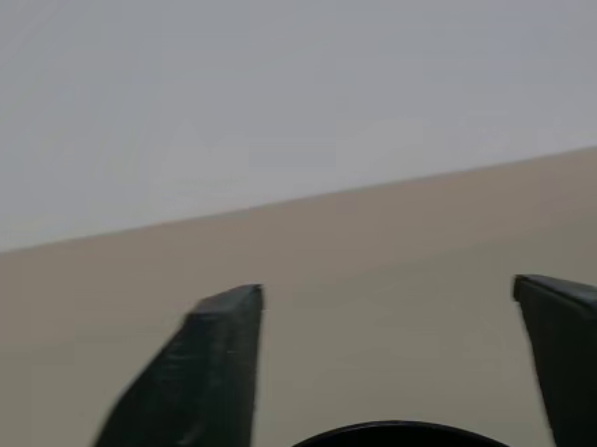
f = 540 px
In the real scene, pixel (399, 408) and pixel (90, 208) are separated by 36.9 cm, point to point.
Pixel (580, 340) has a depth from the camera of 7.4 cm.
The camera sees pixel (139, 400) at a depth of 6.5 cm.
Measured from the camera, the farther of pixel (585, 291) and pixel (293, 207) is pixel (293, 207).
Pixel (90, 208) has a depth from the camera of 52.1 cm.
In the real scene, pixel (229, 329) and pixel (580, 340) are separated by 5.0 cm, point to point.
